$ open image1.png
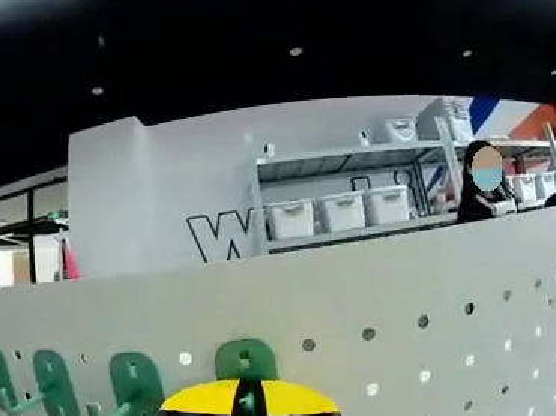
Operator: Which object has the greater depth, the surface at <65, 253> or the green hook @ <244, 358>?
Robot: surface at <65, 253>
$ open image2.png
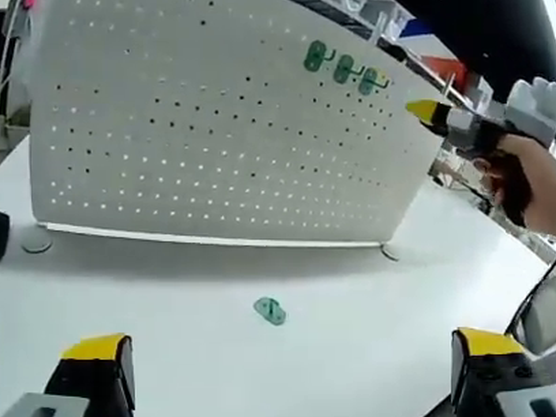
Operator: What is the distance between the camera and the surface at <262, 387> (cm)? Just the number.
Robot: 27
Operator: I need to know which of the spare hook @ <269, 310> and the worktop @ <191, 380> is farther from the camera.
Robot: spare hook
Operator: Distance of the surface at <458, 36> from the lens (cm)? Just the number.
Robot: 289
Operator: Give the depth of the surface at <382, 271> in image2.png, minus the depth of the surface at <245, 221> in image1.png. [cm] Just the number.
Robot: -211
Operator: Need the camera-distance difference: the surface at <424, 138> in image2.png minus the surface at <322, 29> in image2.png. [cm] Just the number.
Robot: 19
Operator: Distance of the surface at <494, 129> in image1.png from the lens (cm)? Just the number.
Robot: 295
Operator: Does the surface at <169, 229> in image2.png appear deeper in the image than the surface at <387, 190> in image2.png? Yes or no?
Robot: No
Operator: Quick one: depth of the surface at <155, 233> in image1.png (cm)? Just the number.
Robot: 256
